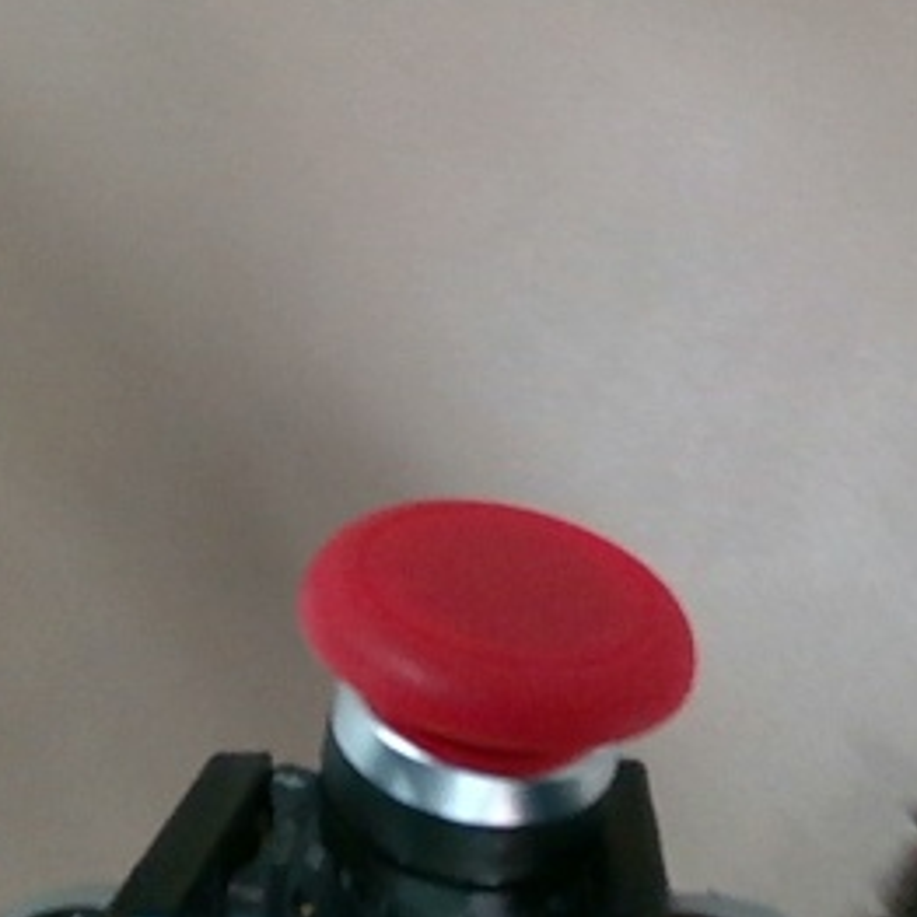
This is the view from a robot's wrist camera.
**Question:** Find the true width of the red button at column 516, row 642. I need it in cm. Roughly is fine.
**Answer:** 4

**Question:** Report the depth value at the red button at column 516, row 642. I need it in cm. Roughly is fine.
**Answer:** 13

